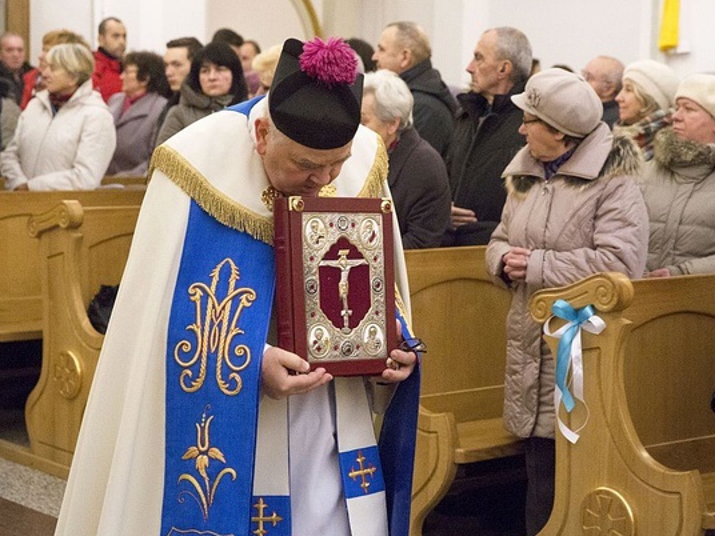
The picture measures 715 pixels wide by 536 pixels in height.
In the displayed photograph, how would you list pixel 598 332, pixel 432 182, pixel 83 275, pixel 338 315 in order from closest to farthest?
1. pixel 338 315
2. pixel 598 332
3. pixel 432 182
4. pixel 83 275

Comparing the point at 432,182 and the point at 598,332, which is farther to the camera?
the point at 432,182

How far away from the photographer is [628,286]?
3781 millimetres

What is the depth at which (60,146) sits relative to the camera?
6.83m

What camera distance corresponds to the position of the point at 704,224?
460cm

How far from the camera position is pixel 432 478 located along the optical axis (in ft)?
14.5

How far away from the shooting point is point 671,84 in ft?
17.6

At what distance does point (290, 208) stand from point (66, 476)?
3.35 m

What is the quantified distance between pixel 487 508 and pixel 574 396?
1515 millimetres

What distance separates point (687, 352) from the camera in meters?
4.26

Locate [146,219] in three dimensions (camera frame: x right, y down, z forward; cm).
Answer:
(-41, -10, 278)

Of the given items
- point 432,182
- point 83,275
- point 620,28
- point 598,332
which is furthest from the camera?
point 620,28

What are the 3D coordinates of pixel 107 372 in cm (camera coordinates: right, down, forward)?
(-50, 21, 284)

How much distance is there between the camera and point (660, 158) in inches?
185

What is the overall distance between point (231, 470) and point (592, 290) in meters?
1.45

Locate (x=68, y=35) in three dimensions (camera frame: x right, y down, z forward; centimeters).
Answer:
(-178, -143, 871)

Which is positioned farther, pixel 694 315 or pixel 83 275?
pixel 83 275

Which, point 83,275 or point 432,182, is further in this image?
point 83,275

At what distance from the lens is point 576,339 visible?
12.8ft

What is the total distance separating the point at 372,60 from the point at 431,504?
329 cm

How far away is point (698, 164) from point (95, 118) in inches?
127

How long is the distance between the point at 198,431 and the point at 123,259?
332cm

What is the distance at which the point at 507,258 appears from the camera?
4171mm
